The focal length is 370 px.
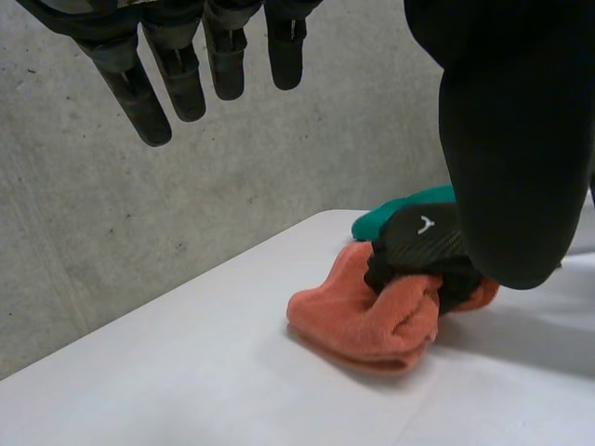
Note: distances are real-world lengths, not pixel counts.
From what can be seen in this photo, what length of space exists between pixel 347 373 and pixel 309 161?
694 mm

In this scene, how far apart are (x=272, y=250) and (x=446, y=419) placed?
1.805ft

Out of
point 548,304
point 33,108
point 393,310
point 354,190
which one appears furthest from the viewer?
point 354,190

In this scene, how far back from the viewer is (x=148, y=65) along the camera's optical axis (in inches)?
26.42

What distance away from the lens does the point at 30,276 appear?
564mm

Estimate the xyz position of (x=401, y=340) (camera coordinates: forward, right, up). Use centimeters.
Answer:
(33.5, 9.5, -10.5)

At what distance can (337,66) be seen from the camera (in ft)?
3.461

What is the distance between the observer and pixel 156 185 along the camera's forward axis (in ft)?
2.292

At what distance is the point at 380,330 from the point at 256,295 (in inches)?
11.92

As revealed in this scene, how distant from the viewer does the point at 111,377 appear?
0.479 metres

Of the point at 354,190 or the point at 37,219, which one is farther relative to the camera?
the point at 354,190

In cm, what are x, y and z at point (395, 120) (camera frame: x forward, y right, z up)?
(129.3, 34.5, 37.6)

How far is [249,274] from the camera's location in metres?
0.707

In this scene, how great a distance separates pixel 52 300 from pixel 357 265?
495mm

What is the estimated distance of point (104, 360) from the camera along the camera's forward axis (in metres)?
0.528

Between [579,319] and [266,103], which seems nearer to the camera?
[579,319]

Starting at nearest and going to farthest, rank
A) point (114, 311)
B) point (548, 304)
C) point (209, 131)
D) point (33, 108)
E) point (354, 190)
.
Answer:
point (548, 304) → point (33, 108) → point (114, 311) → point (209, 131) → point (354, 190)

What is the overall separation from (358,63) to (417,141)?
441mm

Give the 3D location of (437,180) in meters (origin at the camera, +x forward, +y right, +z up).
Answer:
(1.559, 0.595, 0.195)

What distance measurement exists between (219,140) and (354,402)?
612mm

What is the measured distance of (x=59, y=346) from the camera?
597 millimetres

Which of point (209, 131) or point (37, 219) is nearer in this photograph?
point (37, 219)

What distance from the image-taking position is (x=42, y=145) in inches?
22.30
